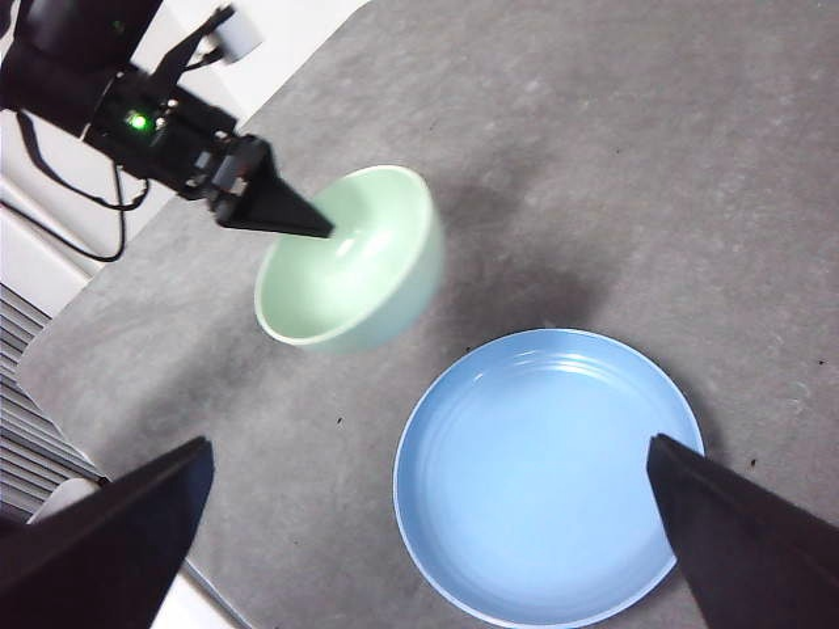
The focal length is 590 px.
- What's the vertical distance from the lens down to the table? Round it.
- It's 38 centimetres up.
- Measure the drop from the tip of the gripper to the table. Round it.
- The tips are 27 centimetres up.
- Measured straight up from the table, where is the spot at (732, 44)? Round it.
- Its height is 0 centimetres.
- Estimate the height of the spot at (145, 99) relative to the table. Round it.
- Its height is 26 centimetres.
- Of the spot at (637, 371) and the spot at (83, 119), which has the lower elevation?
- It's the spot at (637, 371).
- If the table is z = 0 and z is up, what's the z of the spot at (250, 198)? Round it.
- It's 18 centimetres up.
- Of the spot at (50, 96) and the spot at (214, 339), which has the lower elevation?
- It's the spot at (214, 339).
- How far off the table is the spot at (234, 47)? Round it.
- It's 24 centimetres up.
